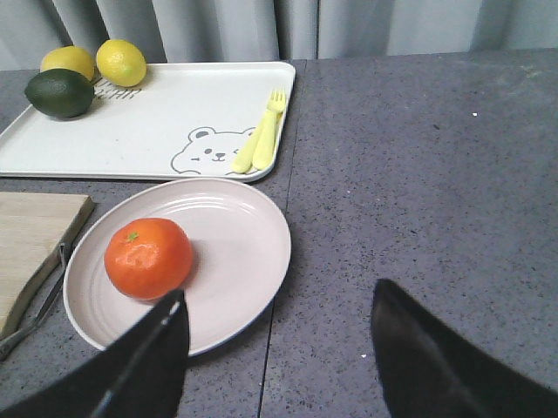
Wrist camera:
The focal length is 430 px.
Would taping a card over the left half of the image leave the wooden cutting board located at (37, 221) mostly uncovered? no
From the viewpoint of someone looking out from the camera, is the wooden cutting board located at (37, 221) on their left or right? left
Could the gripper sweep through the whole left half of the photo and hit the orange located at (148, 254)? yes
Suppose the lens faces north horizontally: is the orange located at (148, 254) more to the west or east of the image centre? west
